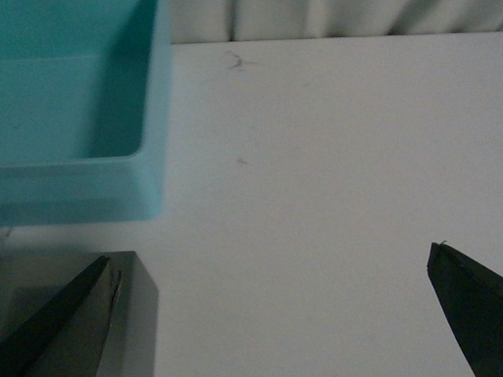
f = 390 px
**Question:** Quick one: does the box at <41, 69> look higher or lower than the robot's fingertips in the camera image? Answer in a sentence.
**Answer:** In the camera image, the box at <41, 69> appears higher than the robot's fingertips.

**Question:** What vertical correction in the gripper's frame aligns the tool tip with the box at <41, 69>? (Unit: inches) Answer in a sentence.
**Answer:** Move 2.0 in down.

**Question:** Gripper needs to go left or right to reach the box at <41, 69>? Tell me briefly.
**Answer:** My answer: left.

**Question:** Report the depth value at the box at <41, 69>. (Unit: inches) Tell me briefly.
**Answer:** Around 17.7 in.

